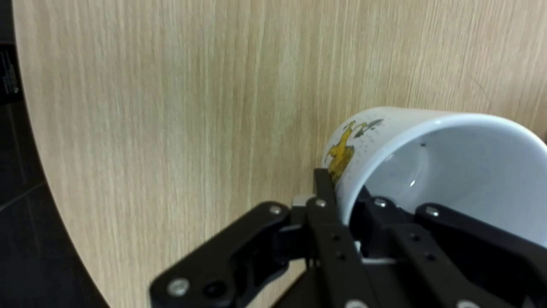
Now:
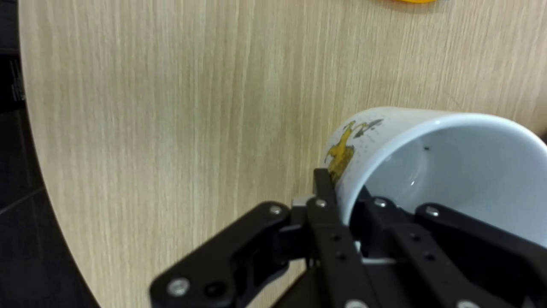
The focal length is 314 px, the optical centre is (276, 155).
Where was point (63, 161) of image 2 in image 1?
[65, 155]
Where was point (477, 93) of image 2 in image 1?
[502, 75]
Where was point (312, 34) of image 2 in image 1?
[329, 13]
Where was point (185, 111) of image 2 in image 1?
[195, 99]
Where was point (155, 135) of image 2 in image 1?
[164, 125]
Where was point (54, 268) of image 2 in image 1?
[53, 264]
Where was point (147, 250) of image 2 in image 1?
[156, 246]
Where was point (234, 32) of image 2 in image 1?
[247, 13]
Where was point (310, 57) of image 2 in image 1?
[327, 38]
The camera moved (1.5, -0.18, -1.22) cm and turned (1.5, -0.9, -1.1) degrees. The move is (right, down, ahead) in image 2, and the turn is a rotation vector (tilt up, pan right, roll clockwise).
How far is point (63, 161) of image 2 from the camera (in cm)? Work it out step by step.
In image 1: (65, 155)
Lens distortion: small
With the camera's turn undone = (65, 155) rotated by (-1.5, 0.9, 1.1) degrees = (72, 159)
Shift in x = 72 - 63 = 9 px, too small to triangulate
Depth ≈ 23.7 cm
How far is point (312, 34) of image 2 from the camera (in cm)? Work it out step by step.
In image 1: (329, 13)
Lens distortion: small
With the camera's turn undone = (329, 13) rotated by (-1.5, 0.9, 1.1) degrees = (336, 23)
Shift in x = 336 - 312 = 24 px
Pixels from centre = 336 - 276 = 60 px
Depth = (focal length · move right - pixels from centre · move ahead) / shift = (314 · 1.5 - 60 · (-1.22)) / 24 = (471 - (-73.2)) / 24 = 544.2 / 24 = 22.7 cm
